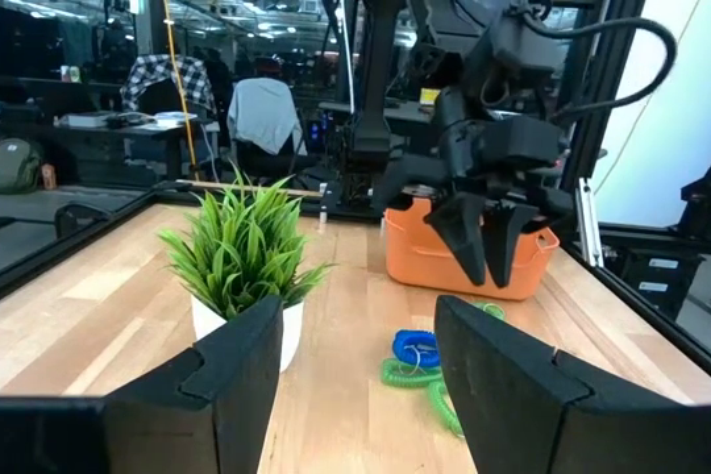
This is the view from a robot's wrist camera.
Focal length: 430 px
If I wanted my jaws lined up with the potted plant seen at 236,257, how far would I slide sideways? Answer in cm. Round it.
For the potted plant seen at 236,257: 7 cm to the left.
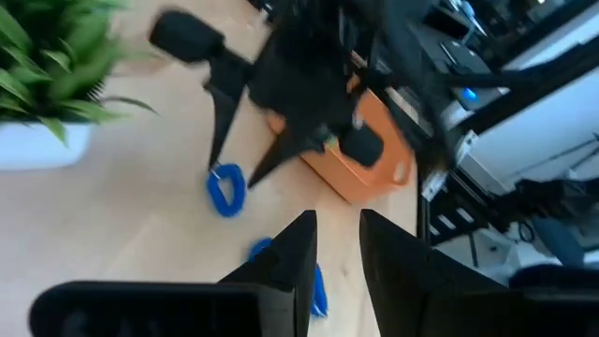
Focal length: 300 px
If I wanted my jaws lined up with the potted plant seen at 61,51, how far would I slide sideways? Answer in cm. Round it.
For the potted plant seen at 61,51: 13 cm to the left.
